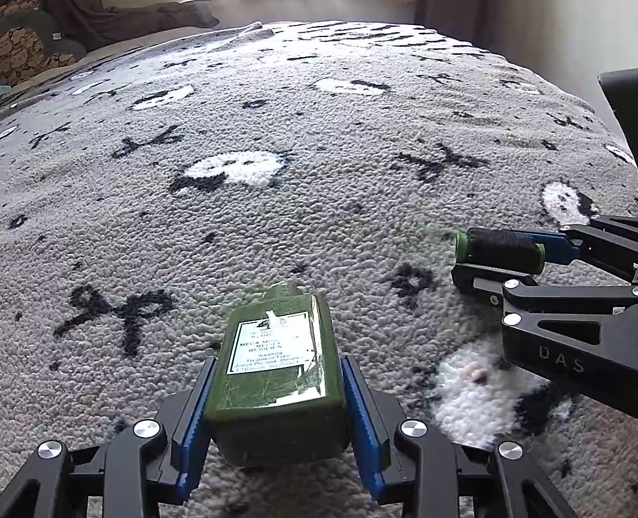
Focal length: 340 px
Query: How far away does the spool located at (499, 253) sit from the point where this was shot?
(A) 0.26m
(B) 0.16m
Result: B
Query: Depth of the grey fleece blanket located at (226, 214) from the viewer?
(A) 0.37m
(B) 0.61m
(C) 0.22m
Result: C
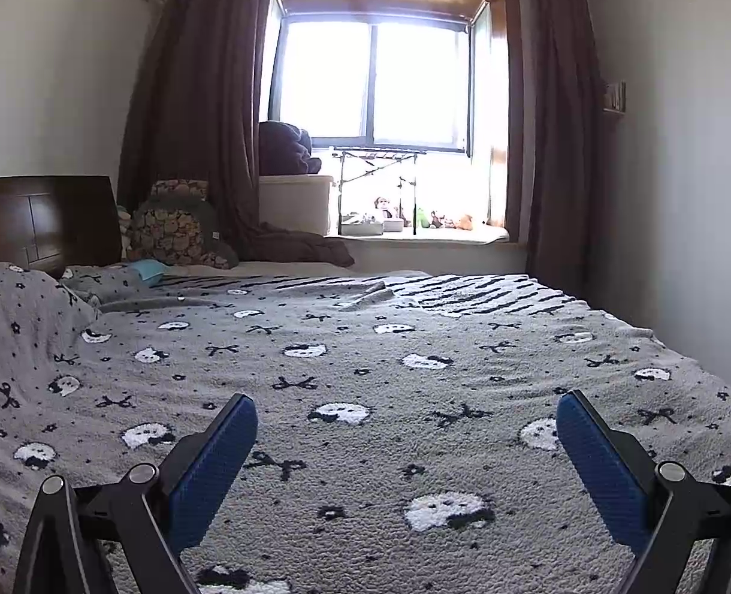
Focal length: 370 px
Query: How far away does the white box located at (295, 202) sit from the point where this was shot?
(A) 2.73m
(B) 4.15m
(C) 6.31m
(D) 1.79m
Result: D
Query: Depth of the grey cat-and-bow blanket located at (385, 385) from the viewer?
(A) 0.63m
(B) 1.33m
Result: A
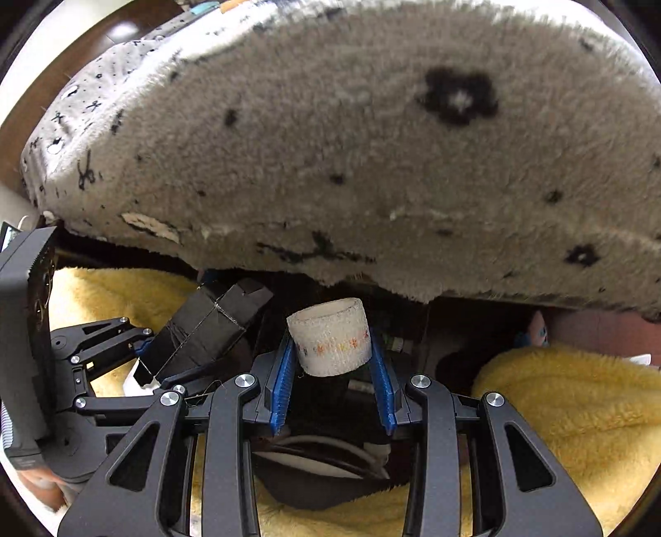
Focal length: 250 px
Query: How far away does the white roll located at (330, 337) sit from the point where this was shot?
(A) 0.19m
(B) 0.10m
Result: B
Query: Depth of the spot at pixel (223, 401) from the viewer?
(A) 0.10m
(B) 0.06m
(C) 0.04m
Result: B
